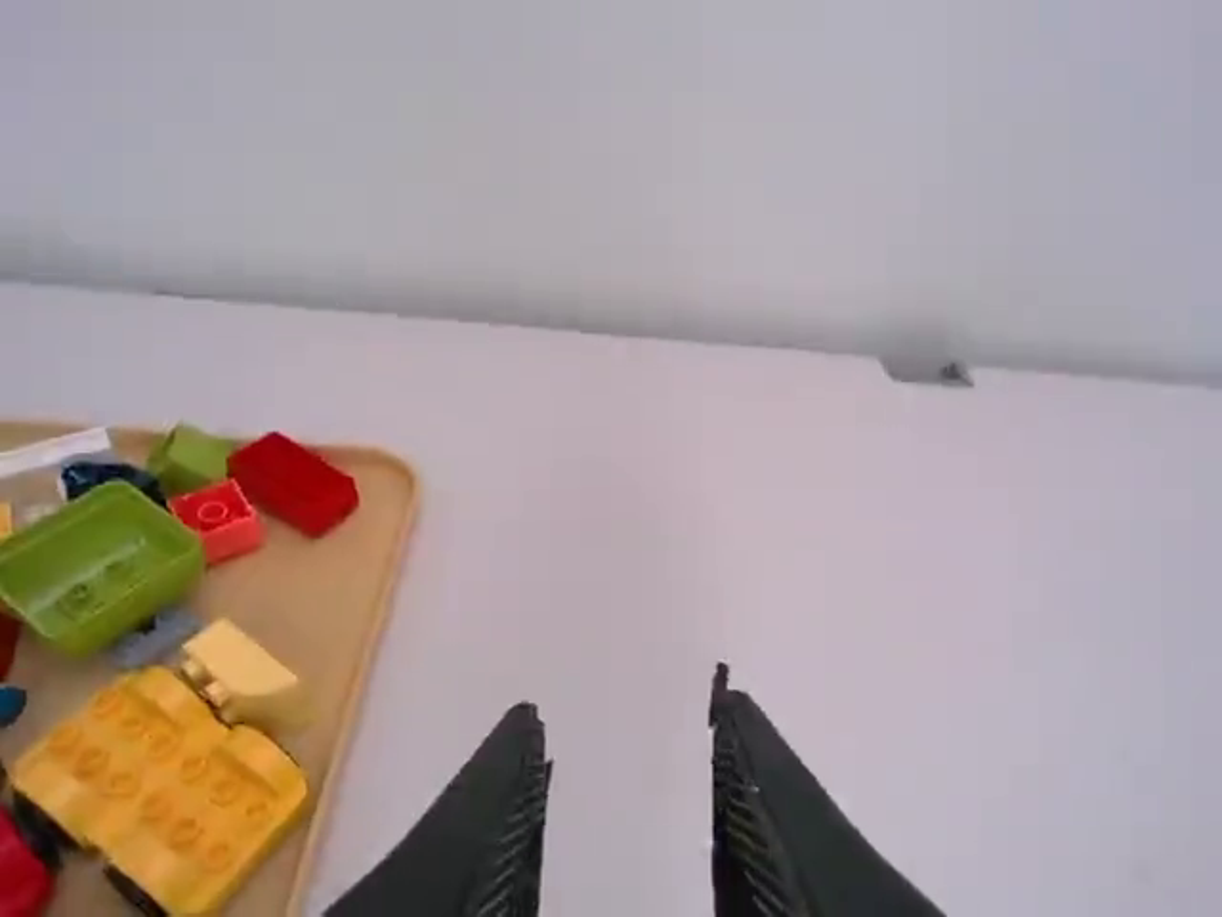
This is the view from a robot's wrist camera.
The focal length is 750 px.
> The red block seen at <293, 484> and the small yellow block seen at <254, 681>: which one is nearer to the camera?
small yellow block
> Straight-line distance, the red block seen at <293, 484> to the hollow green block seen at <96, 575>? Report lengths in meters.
0.096
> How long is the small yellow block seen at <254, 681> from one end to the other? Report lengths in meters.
0.056
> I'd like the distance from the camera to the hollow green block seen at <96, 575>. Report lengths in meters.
0.307
